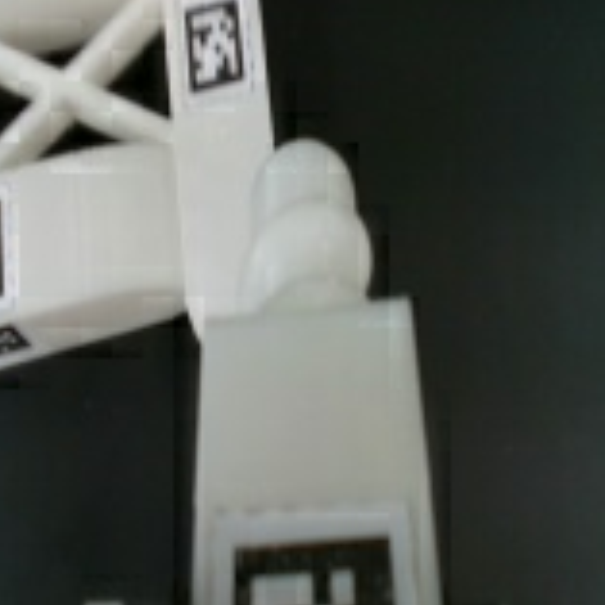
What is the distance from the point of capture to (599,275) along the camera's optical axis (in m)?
0.236

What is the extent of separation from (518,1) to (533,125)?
1.21 inches

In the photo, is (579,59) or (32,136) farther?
(579,59)

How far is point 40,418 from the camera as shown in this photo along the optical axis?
0.220 m

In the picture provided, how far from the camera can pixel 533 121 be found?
9.63 inches

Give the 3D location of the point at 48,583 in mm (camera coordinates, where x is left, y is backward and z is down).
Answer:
(90, -211, 56)

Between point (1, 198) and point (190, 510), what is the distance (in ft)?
0.291

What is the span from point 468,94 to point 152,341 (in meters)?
0.135

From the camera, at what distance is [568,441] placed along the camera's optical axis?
226 mm

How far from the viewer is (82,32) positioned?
9.19 inches

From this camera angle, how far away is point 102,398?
0.728 ft

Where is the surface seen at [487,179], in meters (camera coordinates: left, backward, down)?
(-0.071, -0.240, -0.027)

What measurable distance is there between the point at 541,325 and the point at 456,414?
38 mm

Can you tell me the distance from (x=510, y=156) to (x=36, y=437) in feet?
0.621

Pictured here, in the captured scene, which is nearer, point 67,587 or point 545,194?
point 67,587

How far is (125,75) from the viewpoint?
9.52 inches

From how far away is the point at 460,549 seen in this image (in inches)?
8.59

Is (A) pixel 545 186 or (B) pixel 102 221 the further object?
(A) pixel 545 186

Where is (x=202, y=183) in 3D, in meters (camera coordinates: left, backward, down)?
(0.035, -0.214, -0.024)

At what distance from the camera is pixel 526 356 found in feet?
0.755

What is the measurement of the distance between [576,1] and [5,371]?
238mm
